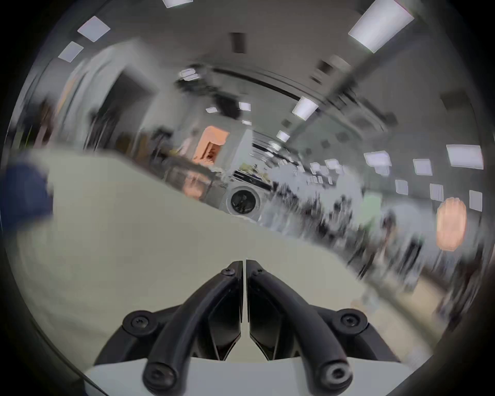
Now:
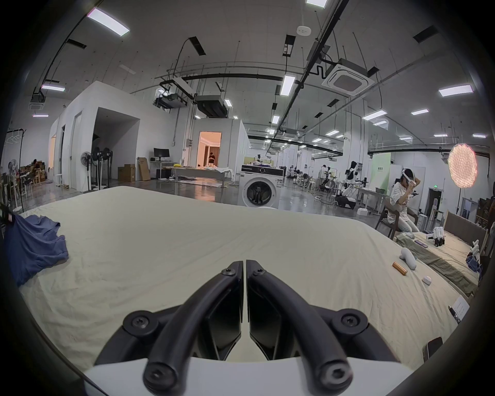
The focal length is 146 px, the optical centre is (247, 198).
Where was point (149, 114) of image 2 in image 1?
[166, 92]
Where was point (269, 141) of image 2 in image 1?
[271, 155]
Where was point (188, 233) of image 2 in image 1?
[159, 222]
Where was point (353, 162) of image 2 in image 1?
[344, 195]
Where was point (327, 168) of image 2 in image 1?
[318, 194]
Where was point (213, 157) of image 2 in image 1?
[212, 153]
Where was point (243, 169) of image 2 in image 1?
[235, 175]
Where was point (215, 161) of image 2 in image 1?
[213, 158]
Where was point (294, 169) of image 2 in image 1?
[286, 187]
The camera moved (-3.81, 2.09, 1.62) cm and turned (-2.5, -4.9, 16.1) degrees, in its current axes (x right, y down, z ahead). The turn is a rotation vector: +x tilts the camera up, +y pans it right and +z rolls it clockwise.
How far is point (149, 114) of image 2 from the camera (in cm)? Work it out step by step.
In image 1: (166, 92)
Lens distortion: too large to triangulate
Depth ≈ 430.6 cm
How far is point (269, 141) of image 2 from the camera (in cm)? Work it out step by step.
In image 1: (271, 155)
Lens distortion: small
Corrected for the turn = (271, 155) rotated by (2.5, 4.9, -16.1) degrees = (270, 140)
Shift in x = 270 - 269 = 1 px, too small to triangulate
Depth ≈ 763.6 cm
